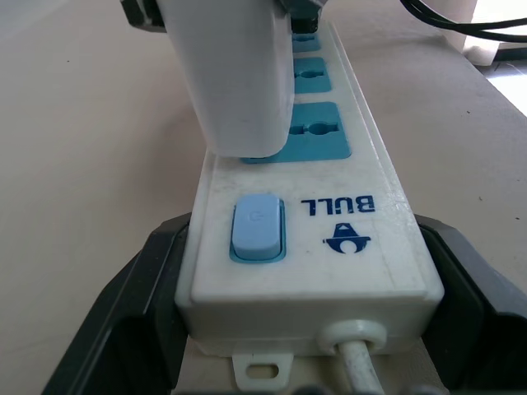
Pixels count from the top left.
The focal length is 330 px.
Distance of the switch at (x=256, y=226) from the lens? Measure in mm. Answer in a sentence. Measured from the camera, the switch at (x=256, y=226) is 72mm away.
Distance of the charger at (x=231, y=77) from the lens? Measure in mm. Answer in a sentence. Measured from the camera, the charger at (x=231, y=77) is 65mm away.
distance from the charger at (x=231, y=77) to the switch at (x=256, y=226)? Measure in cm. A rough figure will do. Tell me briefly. Straight-line distance, the charger at (x=231, y=77) to the switch at (x=256, y=226): 3cm.
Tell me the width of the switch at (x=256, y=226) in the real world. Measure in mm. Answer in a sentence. Width-wise, the switch at (x=256, y=226) comes in at 11mm.
